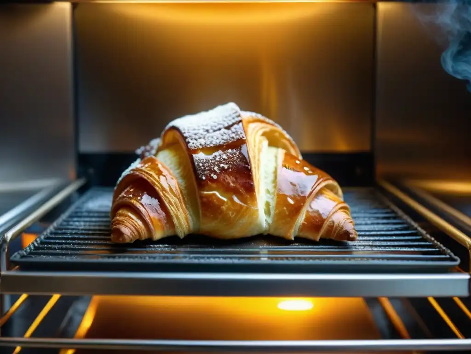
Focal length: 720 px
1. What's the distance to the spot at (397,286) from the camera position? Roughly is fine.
15 in
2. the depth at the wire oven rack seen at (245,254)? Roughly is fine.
16 in
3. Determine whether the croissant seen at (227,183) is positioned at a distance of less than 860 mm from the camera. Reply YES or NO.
YES
